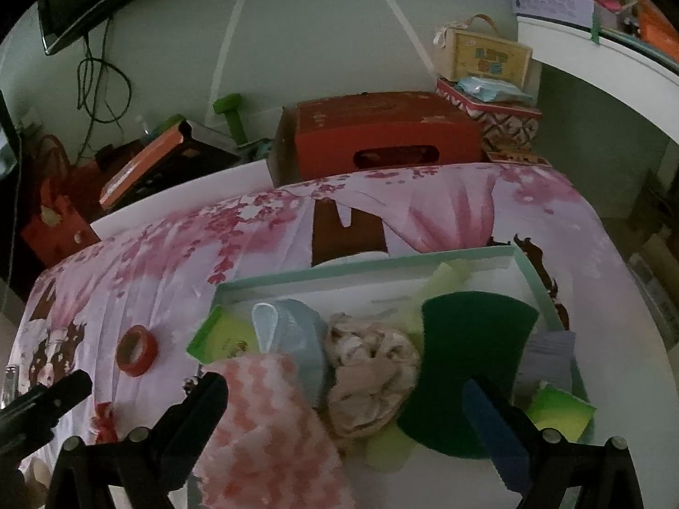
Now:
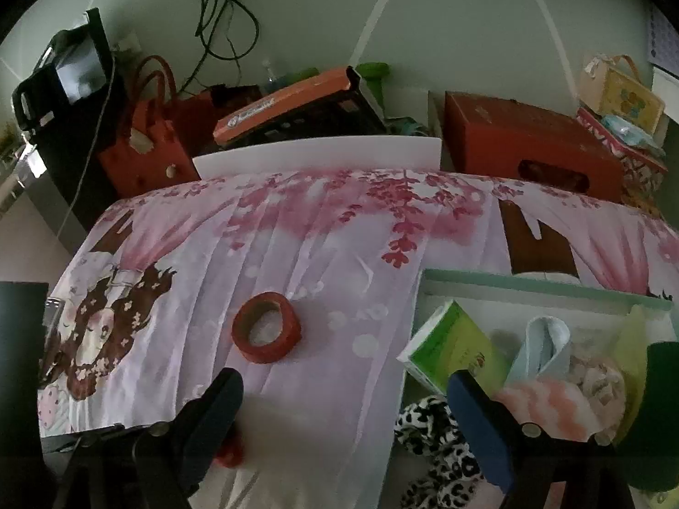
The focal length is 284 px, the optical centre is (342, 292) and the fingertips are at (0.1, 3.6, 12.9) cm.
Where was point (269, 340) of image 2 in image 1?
[136, 360]
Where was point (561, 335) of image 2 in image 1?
[273, 315]
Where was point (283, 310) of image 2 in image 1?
[143, 337]
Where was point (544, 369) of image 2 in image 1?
[269, 345]
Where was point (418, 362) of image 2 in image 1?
[191, 354]
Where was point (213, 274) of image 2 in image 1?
[107, 320]
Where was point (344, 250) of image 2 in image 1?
[184, 281]
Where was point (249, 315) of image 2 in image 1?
[125, 345]
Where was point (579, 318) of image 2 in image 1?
[373, 291]
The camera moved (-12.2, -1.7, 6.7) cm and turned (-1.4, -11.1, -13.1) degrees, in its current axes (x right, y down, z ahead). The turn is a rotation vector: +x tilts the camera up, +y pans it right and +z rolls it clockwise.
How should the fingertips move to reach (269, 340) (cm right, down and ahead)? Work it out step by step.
Same point in image 1: (136, 360)
Lens distortion: too large to triangulate
Depth ≈ 21.7 cm
Right of the camera ≈ -5.8 cm
Down from the camera ≈ 3.8 cm
From the fingertips = (right, down, depth) - fingertips = (-5.8, 3.8, 21.7) - (0.1, 3.6, 12.9) = (-5.9, 0.2, 8.8) cm
Between the fingers? no
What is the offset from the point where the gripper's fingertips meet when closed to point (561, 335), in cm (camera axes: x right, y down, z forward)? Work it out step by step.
Same point in image 1: (273, 315)
Lens distortion: too large to triangulate
Depth ≈ 11.1 cm
Right of the camera ≈ 11.2 cm
Down from the camera ≈ 2.2 cm
From the fingertips = (right, down, depth) - fingertips = (11.2, 2.2, 11.1) - (0.1, 3.6, 12.9) = (11.1, -1.4, -1.8) cm
Between the fingers? no
